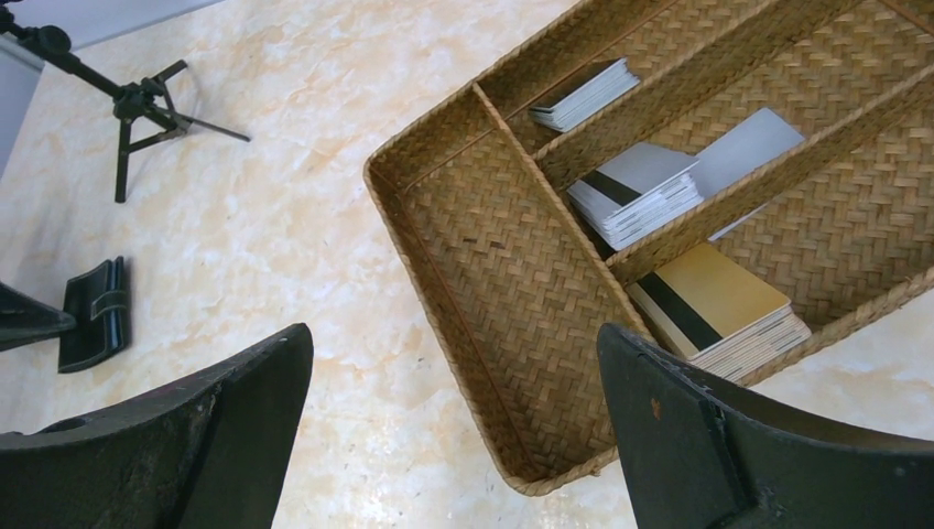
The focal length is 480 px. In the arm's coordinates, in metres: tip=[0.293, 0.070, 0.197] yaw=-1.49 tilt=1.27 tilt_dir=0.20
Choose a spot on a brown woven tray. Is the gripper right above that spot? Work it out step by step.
Brown woven tray: pixel (822, 60)
Where the gripper would land: (562, 397)
Gap right in the picture ≈ 0.189 m
Gap up in the picture ≈ 0.205 m
Picture right, in the arm's axes = (cos(yaw), sin(yaw)) = (cos(-1.49), sin(-1.49)) = (0.081, -0.997)
Picture up, in the arm's axes = (-sin(yaw), cos(yaw)) = (0.997, 0.081)
Move = gap right × picture right + gap up × picture up = 0.189 × (0.081, -0.997) + 0.205 × (0.997, 0.081) = (0.220, -0.172) m
New position = tip + move = (0.293, 0.070) + (0.220, -0.172) = (0.513, -0.102) m
Distance to move = √(0.220² + (-0.172)²) = 0.279 m
Lined up (within 0.02 m)? 0.279 ≥ 0.02, so no
